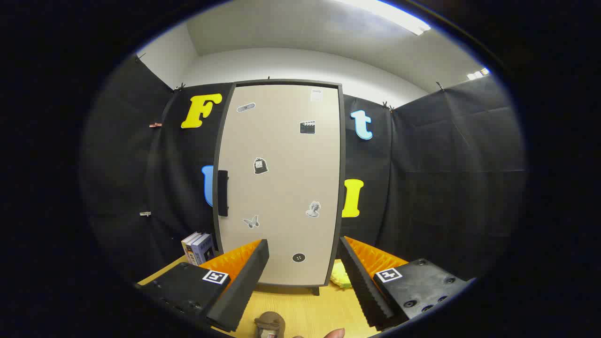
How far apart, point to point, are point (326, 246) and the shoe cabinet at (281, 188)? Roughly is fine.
Around 0.25m.
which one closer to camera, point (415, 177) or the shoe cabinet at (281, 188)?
The shoe cabinet at (281, 188).
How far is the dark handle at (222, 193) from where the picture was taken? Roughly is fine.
Around 0.40m.
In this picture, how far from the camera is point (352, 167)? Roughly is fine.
Around 1.08m.
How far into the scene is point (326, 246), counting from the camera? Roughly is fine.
Around 0.43m.
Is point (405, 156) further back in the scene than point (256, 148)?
Yes.
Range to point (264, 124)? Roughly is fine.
Around 0.43m.
